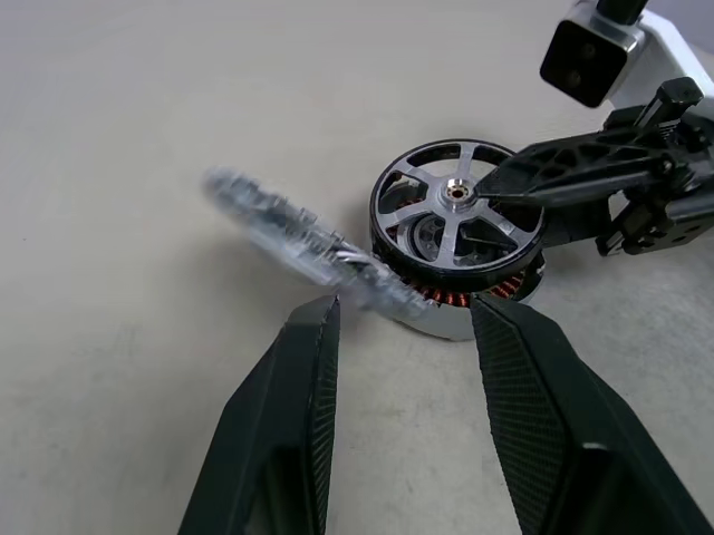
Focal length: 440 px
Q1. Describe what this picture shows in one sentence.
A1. Open black gripper jaws reach over a pale surface toward a round motor with a spoked top and copper windings, beside a blurry silvery object, while another dark robotic tool reaches in from the right.

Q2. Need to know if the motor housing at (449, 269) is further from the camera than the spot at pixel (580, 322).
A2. No.

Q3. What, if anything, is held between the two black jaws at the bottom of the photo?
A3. Nothing is clearly held between them; the jaws are open, with a blurry silvery object just beyond their tips.

